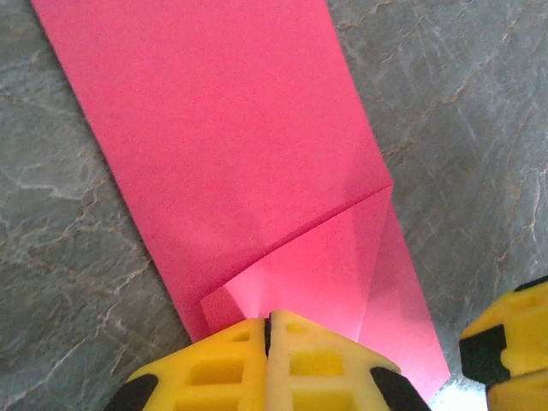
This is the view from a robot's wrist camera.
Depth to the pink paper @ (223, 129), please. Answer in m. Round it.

0.10 m.

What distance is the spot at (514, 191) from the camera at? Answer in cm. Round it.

19 cm.

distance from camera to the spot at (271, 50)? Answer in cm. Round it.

11 cm.

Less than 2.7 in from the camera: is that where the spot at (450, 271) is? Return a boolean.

False

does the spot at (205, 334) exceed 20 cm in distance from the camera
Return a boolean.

False

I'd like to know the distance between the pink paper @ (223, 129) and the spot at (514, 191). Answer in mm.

182 mm.

